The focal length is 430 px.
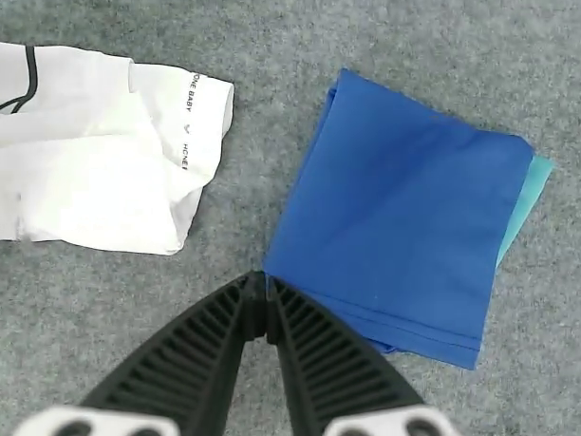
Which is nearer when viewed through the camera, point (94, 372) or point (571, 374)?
point (94, 372)

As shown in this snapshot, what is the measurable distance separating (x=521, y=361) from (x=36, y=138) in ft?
1.26

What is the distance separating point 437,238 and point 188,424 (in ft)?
0.75

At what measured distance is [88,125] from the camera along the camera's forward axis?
267 mm

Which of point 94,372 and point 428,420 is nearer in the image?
point 428,420

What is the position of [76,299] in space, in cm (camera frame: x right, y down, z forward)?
(-13.8, 5.3, 27.9)

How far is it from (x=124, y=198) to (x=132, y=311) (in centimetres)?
7.8

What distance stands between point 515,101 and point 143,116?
28.3cm

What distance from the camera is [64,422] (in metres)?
0.07

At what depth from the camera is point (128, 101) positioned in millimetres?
271

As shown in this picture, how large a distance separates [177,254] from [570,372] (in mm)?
327

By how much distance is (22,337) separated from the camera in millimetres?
273

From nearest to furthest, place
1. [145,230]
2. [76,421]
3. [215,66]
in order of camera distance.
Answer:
1. [76,421]
2. [145,230]
3. [215,66]

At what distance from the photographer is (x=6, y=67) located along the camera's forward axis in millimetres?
266

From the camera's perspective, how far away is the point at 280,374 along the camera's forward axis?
0.30 meters

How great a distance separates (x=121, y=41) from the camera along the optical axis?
0.938ft

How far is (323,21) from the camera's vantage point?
1.023 ft

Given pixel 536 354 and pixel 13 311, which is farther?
pixel 536 354

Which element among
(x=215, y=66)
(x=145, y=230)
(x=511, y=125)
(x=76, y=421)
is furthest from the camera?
(x=511, y=125)

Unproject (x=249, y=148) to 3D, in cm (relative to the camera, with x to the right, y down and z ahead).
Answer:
(-2.9, -4.9, 30.0)

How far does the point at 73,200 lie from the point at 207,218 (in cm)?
8.2

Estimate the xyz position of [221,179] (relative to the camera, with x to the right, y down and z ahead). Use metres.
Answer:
(-0.048, -0.027, 0.297)

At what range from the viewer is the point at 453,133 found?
0.29 meters
